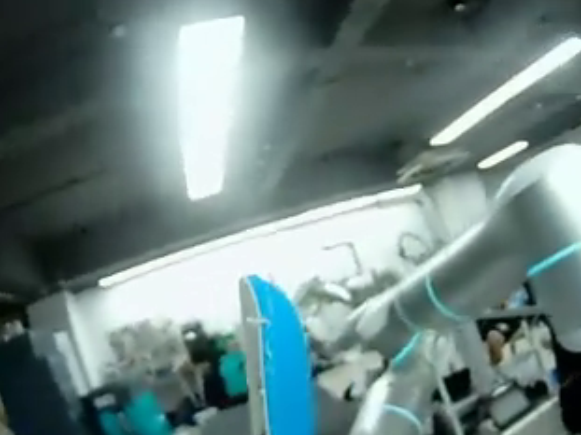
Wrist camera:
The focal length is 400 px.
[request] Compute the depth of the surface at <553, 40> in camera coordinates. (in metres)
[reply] 3.24 meters.
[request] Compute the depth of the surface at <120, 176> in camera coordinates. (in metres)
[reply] 3.91 meters.
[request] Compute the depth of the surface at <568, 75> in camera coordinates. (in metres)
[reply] 3.90 meters.
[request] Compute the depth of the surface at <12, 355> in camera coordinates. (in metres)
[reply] 1.33 meters.
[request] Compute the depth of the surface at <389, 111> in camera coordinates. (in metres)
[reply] 4.32 meters.
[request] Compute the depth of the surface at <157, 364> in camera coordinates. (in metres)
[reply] 4.98 meters.
